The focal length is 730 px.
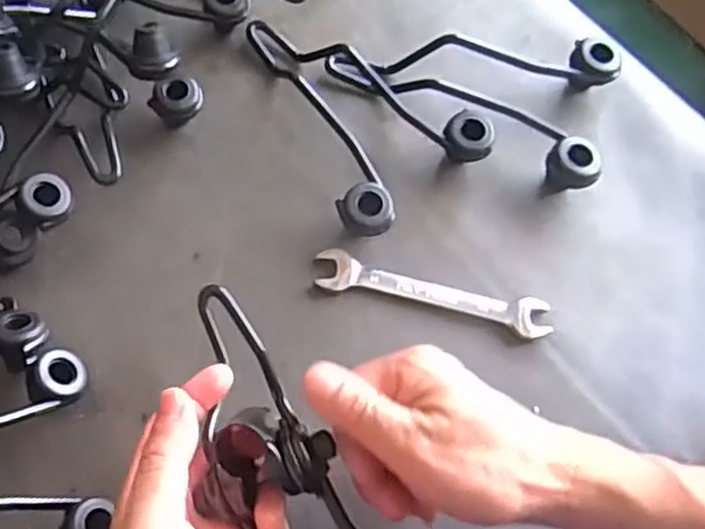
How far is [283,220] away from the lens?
48.5cm

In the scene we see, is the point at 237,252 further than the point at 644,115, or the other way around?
the point at 644,115

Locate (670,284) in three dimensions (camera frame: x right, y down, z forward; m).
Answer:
(0.196, 0.013, 0.484)

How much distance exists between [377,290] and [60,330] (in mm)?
198

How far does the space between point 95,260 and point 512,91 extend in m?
0.32

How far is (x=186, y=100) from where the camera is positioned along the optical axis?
0.50m

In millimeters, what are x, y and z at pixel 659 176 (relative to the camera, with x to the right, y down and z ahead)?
(203, -59, 521)

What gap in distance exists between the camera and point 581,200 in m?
0.51

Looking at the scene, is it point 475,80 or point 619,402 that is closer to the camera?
point 619,402

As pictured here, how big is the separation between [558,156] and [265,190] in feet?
0.62

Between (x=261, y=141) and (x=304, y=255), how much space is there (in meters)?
0.10

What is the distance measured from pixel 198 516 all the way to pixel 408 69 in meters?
0.36

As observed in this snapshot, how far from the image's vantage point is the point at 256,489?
1.124ft

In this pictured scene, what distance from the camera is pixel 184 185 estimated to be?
1.622 feet

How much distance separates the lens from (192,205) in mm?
488

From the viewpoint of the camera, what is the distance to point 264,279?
46.7 centimetres

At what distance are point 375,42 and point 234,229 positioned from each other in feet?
0.64

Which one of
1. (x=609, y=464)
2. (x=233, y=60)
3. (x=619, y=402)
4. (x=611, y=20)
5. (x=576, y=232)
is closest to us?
(x=609, y=464)

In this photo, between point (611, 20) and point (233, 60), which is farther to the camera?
point (611, 20)

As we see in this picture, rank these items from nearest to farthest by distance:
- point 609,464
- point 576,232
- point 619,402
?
point 609,464, point 619,402, point 576,232

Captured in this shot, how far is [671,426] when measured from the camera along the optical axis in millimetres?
441

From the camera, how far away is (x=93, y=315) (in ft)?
1.46

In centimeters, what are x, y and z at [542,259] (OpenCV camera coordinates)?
(11.9, -0.3, 48.6)
